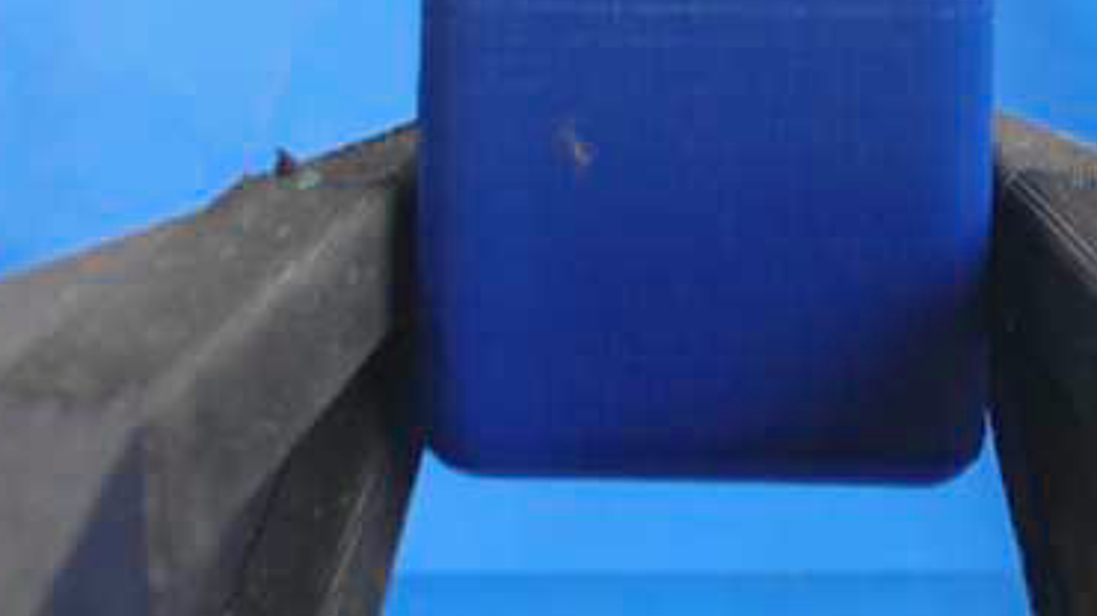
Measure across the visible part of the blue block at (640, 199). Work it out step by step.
Physical span ≈ 4.2 cm
Opposite edges: (418, 196), (991, 204)
Span in the image = √((991 − 418)² + (204 − 196)²) = 573 px
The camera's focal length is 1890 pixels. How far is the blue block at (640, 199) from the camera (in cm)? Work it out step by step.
Distance = focal length × physical span / span in the image = 1890 × 4.2 / 573 = 13.9 cm
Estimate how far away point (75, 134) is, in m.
0.527
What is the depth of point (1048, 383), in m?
0.137
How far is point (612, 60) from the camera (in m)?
0.137
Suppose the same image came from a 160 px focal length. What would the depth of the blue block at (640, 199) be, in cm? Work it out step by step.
Distance = focal length × physical span / span in the image = 160 × 4.2 / 573 = 1.2 cm
